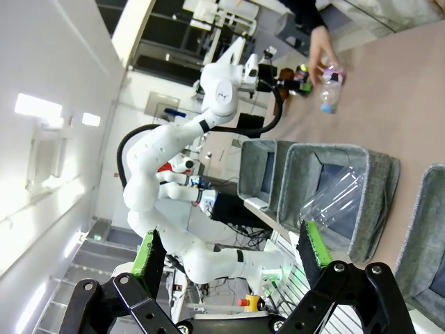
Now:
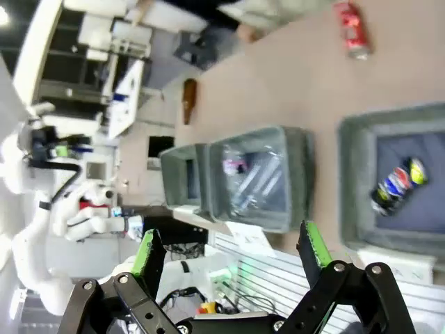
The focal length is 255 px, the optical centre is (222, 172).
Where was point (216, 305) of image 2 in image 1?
[259, 300]
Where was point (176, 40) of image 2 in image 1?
[282, 21]
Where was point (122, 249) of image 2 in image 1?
[192, 214]
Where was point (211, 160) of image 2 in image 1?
[289, 162]
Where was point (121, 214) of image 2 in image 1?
[198, 184]
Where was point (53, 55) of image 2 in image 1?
[155, 17]
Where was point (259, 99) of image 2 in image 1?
[353, 108]
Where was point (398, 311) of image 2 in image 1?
on the gripper
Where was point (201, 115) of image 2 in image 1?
[292, 109]
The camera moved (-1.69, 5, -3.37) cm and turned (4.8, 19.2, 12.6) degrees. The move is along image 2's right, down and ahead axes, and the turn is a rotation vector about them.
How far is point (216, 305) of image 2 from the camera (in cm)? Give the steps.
In image 1: (259, 300)
Lens distortion: too large to triangulate
Depth by eye ≈ 99.7 cm
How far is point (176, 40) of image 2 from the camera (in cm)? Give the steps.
In image 1: (282, 21)
Lens distortion: too large to triangulate
Depth by eye ≈ 261.5 cm
